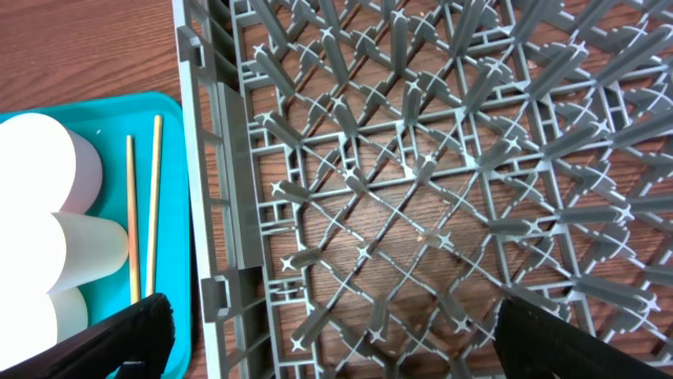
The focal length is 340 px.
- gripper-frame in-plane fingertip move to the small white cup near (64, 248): left 0.22 m, down 0.09 m
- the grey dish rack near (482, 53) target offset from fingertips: right 0.13 m, up 0.05 m, forward 0.25 m
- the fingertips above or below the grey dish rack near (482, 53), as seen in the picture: below
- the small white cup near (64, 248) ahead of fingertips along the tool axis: 0.15 m
